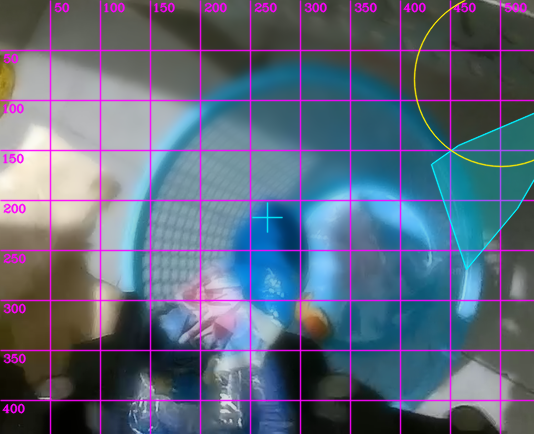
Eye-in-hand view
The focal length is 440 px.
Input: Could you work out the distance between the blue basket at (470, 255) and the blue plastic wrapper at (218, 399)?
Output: 16 centimeters.
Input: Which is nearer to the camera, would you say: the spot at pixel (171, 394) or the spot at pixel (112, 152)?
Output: The spot at pixel (171, 394).
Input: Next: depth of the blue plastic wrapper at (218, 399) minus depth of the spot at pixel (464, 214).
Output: -11 centimeters.
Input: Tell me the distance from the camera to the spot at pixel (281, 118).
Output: 33 centimeters.
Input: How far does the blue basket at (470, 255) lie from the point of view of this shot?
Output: 21 centimeters.
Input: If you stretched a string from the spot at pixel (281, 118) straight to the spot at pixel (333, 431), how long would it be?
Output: 28 centimeters.
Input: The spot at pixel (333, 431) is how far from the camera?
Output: 7 centimeters.
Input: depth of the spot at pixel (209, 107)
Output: 30 centimeters.
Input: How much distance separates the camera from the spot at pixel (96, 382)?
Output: 8 centimeters.
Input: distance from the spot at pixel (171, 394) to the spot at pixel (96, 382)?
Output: 4 centimeters.
